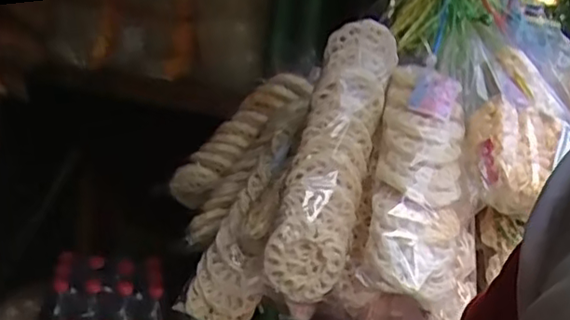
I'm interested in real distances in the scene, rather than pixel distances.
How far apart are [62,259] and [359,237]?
64.6cm

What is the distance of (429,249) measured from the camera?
69.8cm

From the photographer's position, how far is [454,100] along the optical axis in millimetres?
803

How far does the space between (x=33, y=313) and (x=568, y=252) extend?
1.486 m

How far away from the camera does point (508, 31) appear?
0.972 meters

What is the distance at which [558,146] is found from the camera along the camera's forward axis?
806 millimetres

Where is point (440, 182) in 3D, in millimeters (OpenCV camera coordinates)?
(192, 28, 747)

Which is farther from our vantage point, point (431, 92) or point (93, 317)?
point (93, 317)

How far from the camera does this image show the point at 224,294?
35.32 inches

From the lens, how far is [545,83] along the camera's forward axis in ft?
2.899

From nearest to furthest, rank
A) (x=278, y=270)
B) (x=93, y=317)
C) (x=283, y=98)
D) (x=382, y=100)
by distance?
(x=278, y=270) → (x=382, y=100) → (x=283, y=98) → (x=93, y=317)

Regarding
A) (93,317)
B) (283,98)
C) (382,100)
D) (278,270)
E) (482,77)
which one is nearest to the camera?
(278,270)

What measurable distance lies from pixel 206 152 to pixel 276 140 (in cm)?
17.7

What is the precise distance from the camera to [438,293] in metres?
0.677

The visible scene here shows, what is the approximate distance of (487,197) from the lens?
2.453 ft

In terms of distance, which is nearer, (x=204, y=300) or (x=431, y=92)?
(x=431, y=92)

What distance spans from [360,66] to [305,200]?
0.690 feet

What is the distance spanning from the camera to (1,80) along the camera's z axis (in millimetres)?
1171

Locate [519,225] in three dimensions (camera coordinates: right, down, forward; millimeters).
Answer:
(323, 91, 833)

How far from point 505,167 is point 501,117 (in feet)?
0.271

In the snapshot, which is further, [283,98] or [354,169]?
[283,98]

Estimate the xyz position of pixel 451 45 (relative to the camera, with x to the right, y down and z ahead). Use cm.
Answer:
(26.3, -18.2, 95.6)

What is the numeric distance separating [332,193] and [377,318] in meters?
0.250
